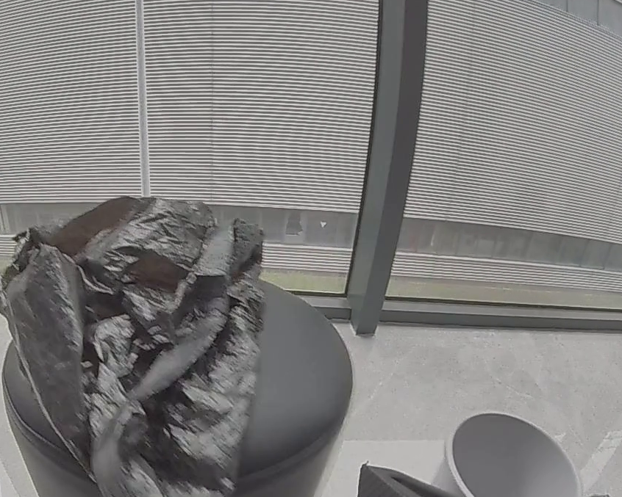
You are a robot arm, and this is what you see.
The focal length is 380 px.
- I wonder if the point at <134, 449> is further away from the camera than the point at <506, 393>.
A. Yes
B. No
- B
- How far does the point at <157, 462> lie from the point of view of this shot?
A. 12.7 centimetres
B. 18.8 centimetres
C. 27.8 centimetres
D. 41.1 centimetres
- B
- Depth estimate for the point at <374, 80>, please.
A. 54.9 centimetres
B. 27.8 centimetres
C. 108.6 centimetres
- C
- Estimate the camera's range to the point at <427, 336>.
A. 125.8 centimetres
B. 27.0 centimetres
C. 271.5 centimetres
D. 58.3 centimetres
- A
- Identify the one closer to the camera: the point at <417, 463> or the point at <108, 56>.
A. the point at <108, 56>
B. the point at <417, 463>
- B
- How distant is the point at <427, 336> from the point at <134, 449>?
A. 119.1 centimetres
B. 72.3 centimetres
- A
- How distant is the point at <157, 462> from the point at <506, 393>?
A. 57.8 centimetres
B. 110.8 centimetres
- B
